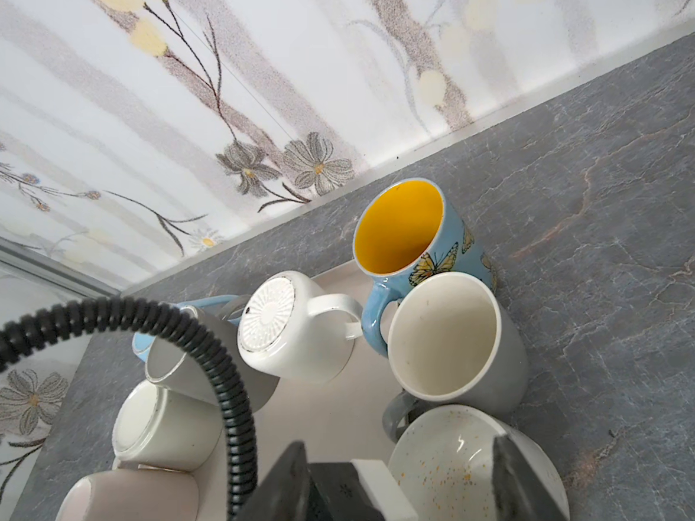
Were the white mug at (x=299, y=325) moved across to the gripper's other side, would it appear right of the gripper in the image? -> yes
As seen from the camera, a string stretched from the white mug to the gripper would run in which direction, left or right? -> right
